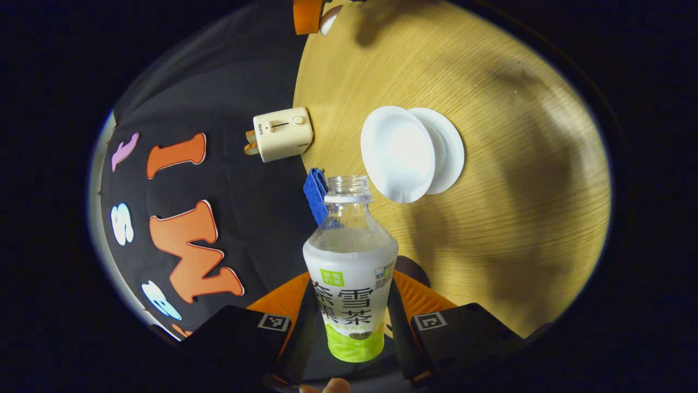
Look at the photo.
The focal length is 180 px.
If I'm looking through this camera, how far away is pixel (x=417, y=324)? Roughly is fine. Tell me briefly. Looks like 59 mm.
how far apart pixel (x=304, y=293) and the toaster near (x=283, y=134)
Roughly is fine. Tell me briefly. 449 mm
